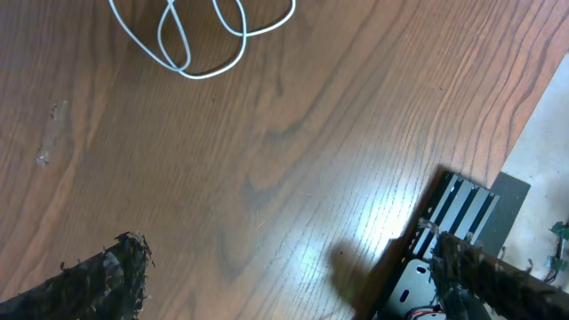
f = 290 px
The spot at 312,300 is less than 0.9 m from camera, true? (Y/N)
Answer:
Y
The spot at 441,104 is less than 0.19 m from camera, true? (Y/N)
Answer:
N
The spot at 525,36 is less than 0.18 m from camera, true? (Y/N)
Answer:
N
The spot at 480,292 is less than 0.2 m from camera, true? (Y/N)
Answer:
Y
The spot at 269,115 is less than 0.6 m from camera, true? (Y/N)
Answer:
Y
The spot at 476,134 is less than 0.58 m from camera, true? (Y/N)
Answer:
Y
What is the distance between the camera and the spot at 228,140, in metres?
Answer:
0.334
